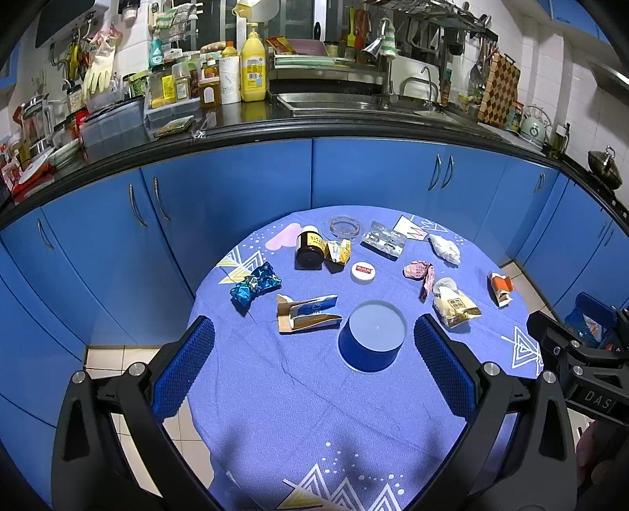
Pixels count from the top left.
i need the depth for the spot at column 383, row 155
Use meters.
0.523
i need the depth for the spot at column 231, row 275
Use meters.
0.367
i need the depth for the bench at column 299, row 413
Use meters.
0.227
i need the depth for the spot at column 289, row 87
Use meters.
0.792
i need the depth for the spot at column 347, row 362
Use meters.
0.274
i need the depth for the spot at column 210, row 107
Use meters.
0.652
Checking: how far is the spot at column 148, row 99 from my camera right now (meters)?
0.566
